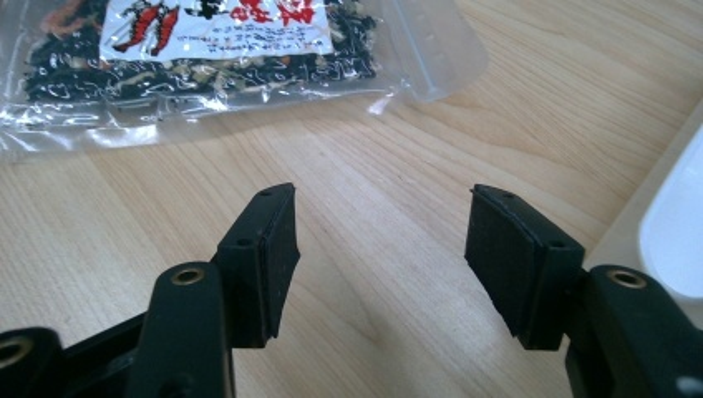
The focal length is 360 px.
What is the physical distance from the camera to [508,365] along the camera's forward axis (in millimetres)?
136

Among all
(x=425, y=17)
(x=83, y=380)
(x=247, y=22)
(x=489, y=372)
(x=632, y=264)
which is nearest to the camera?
(x=83, y=380)

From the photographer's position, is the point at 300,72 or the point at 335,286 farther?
the point at 300,72

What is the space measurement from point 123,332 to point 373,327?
0.09m

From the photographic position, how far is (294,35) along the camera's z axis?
0.20 m

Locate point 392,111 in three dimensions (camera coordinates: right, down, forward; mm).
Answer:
(22, -47, 195)

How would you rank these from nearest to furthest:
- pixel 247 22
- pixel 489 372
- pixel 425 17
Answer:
pixel 489 372
pixel 247 22
pixel 425 17

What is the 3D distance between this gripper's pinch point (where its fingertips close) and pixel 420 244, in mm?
53

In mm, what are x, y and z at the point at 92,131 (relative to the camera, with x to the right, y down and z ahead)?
(-126, -32, 174)

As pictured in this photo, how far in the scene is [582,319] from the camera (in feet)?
0.23

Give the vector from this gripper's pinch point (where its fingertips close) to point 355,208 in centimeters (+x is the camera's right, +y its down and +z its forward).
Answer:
(-0.7, -0.2, 5.3)

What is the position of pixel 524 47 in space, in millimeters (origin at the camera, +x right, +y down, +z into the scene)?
(111, -97, 229)

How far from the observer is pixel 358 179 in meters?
0.17

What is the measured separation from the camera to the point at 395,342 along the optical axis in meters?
0.14

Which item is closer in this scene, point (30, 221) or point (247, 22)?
point (30, 221)

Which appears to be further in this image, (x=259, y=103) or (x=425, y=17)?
(x=425, y=17)

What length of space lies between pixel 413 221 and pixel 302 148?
0.215 feet

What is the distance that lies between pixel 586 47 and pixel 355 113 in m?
0.17

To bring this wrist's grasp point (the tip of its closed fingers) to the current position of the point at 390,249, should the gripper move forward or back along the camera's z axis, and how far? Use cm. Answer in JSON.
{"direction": "forward", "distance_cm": 4.4}

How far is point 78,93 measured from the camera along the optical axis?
17.2 centimetres

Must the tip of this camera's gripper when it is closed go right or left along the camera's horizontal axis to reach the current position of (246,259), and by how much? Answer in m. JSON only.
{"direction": "left", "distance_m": 0.030}

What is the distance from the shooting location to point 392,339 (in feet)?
0.45

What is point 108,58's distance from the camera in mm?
180

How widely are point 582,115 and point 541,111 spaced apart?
0.02 m

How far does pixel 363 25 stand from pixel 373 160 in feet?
0.29

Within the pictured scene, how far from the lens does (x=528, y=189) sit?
176 millimetres

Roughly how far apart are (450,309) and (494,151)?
0.09 meters
